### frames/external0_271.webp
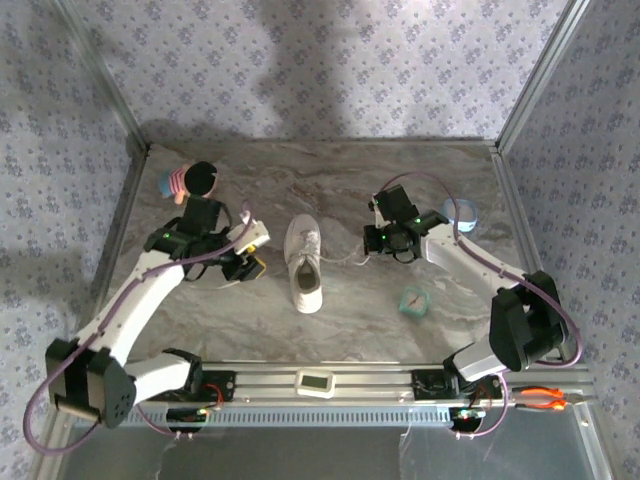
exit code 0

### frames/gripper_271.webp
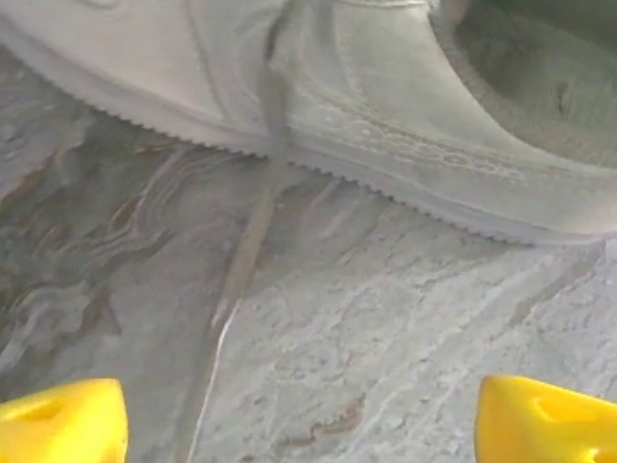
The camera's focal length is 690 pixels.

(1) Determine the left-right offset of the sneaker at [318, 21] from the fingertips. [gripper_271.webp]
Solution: 0.5 cm right
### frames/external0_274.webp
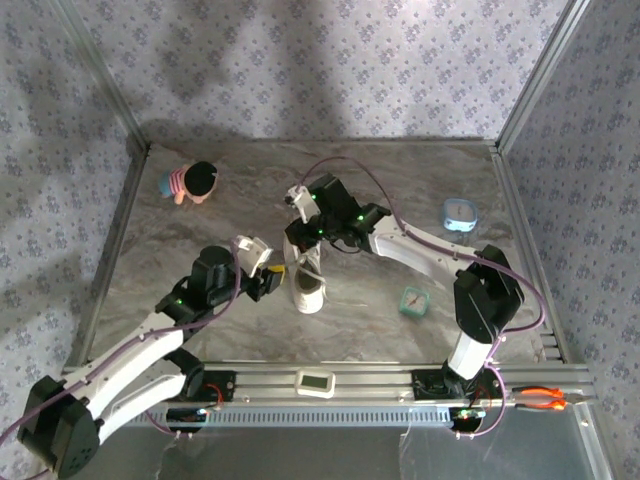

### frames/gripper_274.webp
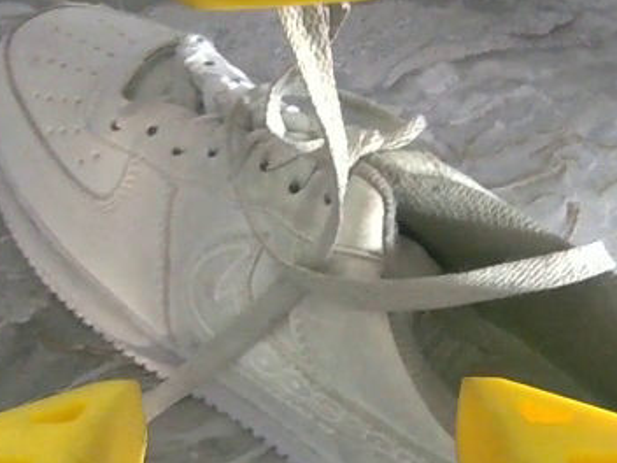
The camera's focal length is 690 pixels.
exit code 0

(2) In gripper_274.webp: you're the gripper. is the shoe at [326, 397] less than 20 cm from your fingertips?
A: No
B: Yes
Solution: B
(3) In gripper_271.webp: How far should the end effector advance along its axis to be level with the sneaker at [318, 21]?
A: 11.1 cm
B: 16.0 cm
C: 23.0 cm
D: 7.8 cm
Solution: A
